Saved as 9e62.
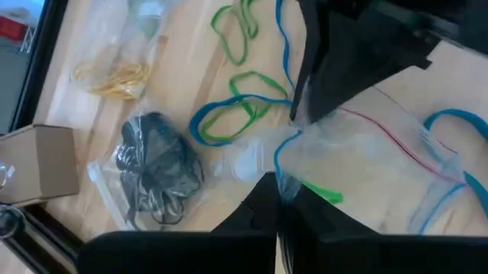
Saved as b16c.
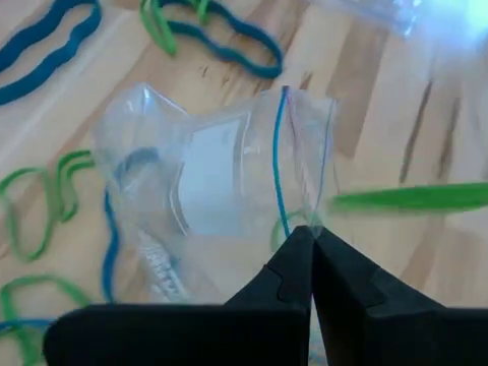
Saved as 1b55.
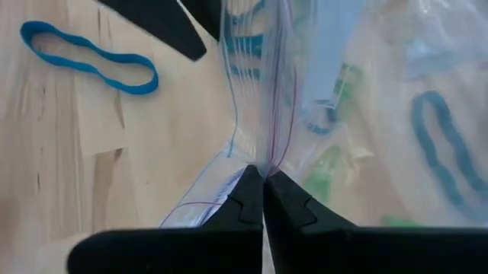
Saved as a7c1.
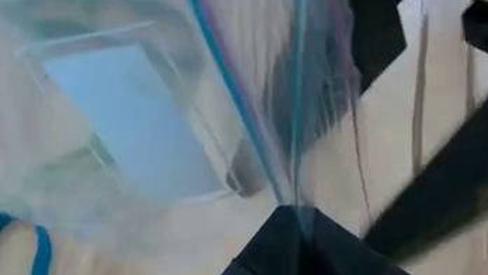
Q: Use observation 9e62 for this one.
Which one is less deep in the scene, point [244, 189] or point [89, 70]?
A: Point [244, 189].
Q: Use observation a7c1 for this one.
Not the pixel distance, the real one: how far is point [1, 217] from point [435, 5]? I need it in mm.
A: Roughly 329 millimetres.
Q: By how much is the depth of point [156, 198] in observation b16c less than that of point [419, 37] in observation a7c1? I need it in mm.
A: 60 millimetres.
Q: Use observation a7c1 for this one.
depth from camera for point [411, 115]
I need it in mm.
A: Roughly 287 millimetres.
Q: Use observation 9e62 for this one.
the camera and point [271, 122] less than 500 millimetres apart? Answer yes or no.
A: Yes.
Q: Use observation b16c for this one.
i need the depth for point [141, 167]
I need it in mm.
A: Roughly 274 millimetres.
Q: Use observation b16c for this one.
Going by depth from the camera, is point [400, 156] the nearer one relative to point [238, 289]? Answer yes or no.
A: No.
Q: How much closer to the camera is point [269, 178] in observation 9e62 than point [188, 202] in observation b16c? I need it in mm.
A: 165 millimetres.
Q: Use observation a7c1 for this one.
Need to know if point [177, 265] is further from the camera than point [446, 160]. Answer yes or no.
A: Yes.
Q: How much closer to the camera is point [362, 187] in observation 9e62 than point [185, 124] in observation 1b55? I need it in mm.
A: 37 millimetres.
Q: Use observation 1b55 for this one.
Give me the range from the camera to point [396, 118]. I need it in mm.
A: Roughly 304 millimetres.
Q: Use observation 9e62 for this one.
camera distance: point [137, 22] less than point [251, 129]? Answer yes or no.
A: No.
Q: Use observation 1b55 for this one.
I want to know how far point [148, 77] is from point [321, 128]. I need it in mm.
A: Roughly 209 millimetres.
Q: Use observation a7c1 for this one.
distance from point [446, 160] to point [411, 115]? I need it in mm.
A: Roughly 190 millimetres.
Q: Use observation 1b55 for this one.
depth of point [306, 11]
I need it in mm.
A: Roughly 337 millimetres.
